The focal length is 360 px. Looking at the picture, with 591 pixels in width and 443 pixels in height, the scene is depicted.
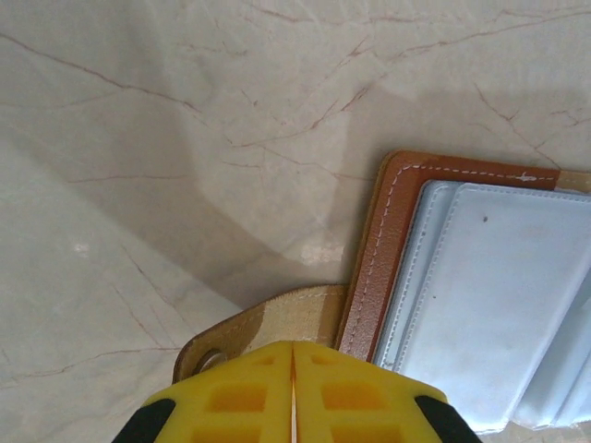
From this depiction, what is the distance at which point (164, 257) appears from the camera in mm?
92

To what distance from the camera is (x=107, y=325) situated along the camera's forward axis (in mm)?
95

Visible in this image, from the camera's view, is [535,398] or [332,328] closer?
[332,328]

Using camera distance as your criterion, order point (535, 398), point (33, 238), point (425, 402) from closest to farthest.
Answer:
point (425, 402) < point (33, 238) < point (535, 398)

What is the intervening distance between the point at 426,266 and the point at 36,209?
100mm

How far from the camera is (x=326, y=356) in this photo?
80mm

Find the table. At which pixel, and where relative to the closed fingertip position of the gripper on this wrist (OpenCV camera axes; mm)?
(138, 138), offset (-34, -54, -13)

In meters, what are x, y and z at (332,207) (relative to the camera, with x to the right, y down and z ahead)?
(0.011, -0.004, 0.097)

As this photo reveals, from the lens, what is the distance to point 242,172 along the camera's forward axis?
8.8 centimetres

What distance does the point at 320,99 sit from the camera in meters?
0.09

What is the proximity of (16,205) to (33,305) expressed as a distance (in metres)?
0.03

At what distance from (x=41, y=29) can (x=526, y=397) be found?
0.603 feet

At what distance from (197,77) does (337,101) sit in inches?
1.28

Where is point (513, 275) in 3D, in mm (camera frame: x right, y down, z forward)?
(68, 16, 110)

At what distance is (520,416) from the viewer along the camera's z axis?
140mm

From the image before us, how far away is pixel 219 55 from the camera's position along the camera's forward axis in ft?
0.25

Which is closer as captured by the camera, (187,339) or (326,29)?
(326,29)

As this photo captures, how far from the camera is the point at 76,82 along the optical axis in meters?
0.07
